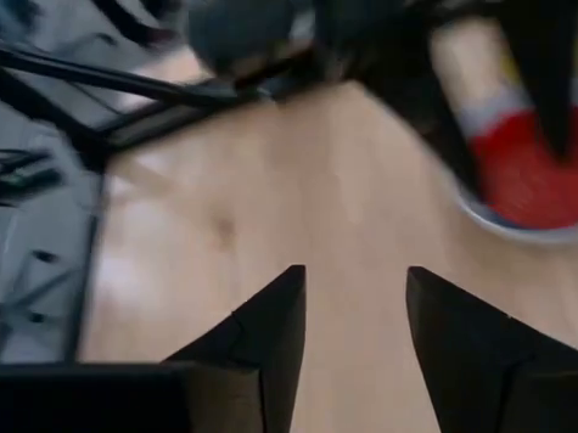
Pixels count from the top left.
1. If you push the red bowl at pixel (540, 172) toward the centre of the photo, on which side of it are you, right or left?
right
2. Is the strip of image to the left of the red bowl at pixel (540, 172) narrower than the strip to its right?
no
